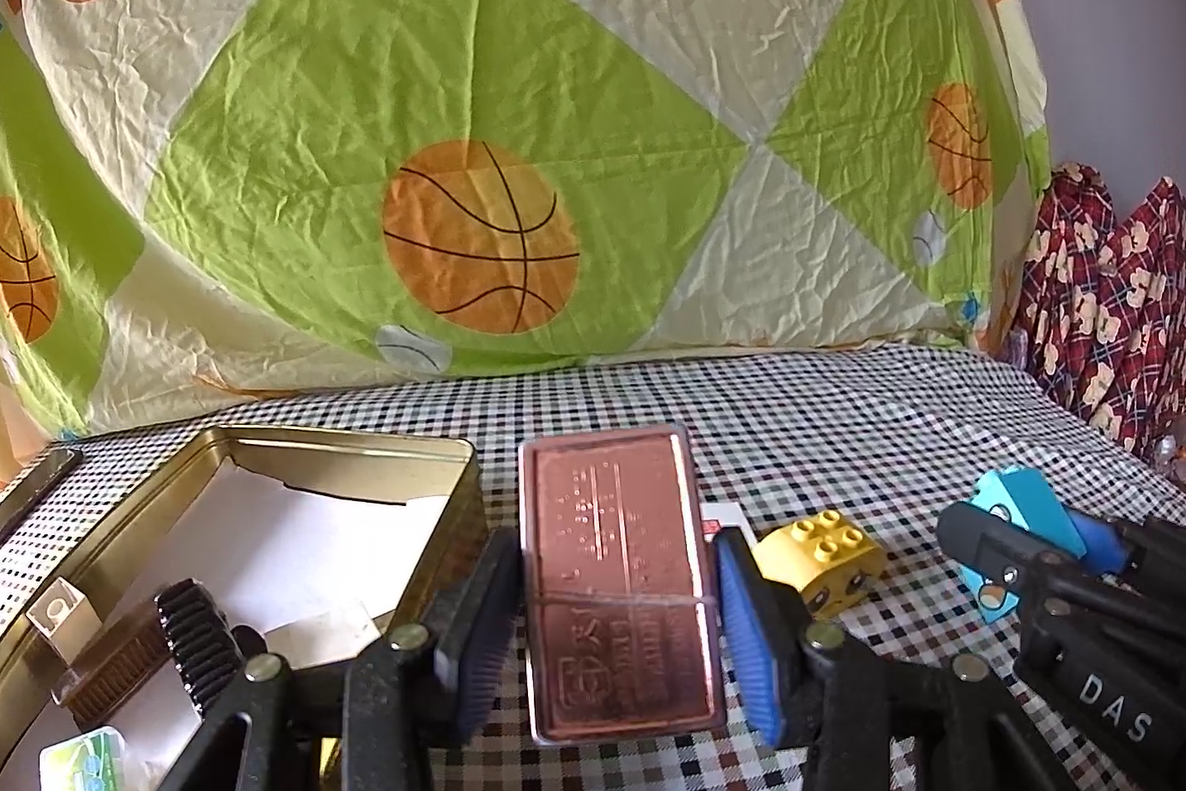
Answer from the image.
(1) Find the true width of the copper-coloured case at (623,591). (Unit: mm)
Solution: 40 millimetres
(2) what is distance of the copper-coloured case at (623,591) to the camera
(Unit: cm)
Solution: 10.3 centimetres
